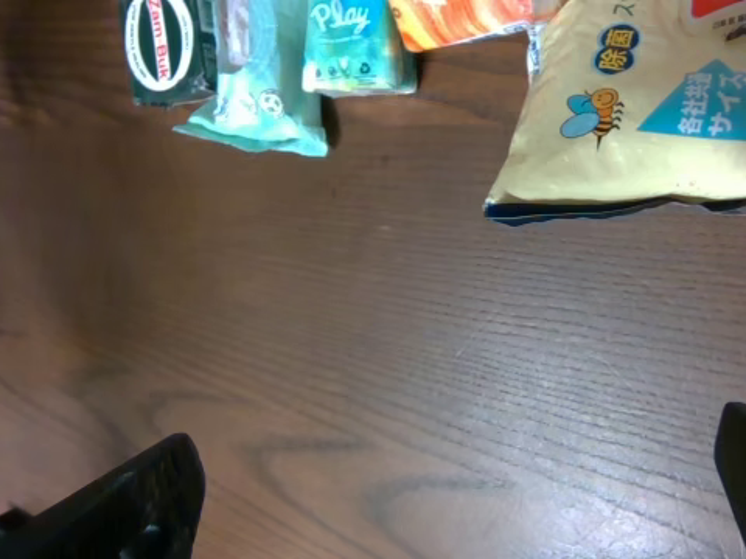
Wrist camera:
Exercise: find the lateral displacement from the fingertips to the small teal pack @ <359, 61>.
Something like 3.8 centimetres to the left.

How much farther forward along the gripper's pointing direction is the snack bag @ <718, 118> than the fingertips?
Something like 6.9 centimetres.

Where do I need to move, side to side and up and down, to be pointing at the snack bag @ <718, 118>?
Move 7.4 centimetres to the right and 5.4 centimetres up to align with the snack bag @ <718, 118>.

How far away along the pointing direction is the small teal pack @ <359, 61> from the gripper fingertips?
16.9 centimetres in the pointing direction.

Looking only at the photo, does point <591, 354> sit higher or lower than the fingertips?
In the photo, point <591, 354> appears higher than the fingertips.

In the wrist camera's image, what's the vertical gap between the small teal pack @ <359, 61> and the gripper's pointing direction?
Move 6.6 centimetres up.

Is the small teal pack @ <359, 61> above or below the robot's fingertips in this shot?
The small teal pack @ <359, 61> appears above the robot's fingertips in the shot.

